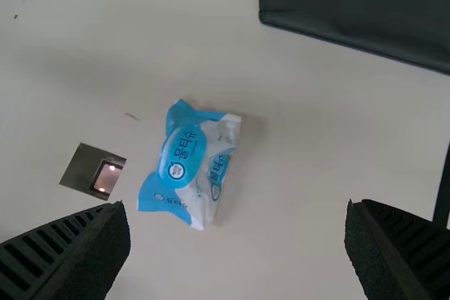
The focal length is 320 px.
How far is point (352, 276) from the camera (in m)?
0.36
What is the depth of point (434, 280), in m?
0.07
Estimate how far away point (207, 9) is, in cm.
45.6
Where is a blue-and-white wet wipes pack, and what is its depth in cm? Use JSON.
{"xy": [184, 185], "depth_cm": 33.3}
